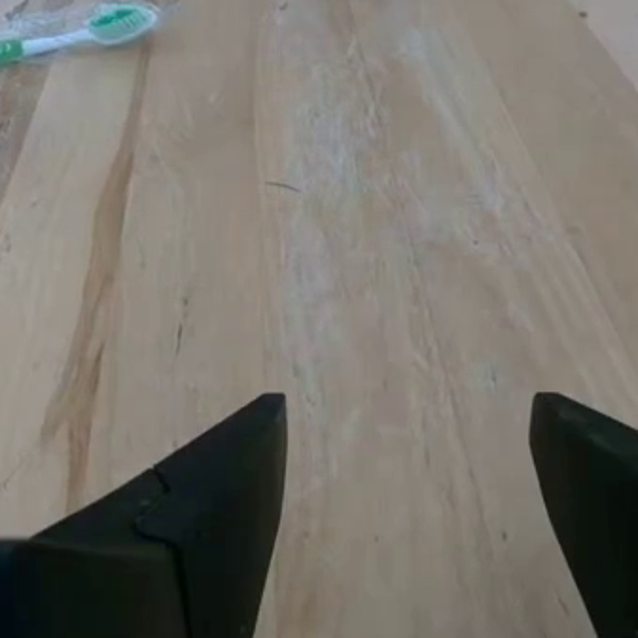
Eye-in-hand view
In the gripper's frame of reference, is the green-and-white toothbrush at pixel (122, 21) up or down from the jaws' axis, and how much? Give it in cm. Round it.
8 centimetres up
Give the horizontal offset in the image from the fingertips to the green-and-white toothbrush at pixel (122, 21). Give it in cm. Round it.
11 centimetres to the left
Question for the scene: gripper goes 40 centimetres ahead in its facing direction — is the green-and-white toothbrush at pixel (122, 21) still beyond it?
No
